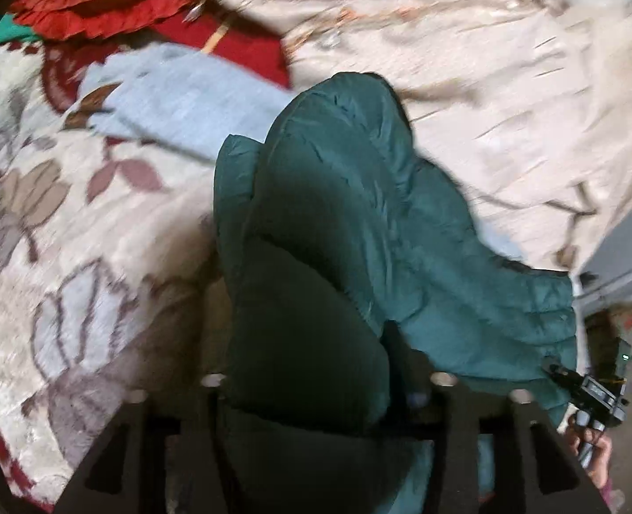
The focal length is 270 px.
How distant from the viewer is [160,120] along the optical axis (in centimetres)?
18.3

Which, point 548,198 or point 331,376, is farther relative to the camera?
point 548,198

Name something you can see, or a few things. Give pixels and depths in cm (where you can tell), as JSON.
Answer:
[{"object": "dark green quilted puffer jacket", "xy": [343, 225], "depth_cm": 12.7}, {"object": "floral bedspread", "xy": [65, 235]}, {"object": "red pillow", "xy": [100, 0]}, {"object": "light blue-grey sweatshirt", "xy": [184, 93], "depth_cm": 20.2}, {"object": "beige embroidered cover", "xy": [507, 84], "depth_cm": 32.2}]

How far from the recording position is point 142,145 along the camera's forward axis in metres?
0.20

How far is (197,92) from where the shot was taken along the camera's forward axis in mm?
208

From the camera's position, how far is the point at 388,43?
0.28m

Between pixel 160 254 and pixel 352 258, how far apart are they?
0.12 metres

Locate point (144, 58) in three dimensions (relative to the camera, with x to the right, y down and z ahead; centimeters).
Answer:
(-18.2, -20.4, 18.2)

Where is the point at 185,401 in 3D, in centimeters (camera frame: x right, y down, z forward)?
(-4.4, 4.7, 7.3)

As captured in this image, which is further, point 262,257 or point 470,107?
point 470,107

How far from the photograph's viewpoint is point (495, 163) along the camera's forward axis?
0.40m

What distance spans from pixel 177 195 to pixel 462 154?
16.68 inches

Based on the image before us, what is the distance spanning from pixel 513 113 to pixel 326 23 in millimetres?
378

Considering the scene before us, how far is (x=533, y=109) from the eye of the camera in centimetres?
34.5

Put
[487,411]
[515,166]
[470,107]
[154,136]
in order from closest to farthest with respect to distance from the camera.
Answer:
[487,411]
[154,136]
[470,107]
[515,166]

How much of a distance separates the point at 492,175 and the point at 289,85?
38.2 cm

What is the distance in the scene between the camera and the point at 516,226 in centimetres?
49.4

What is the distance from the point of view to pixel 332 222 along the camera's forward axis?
0.12 meters
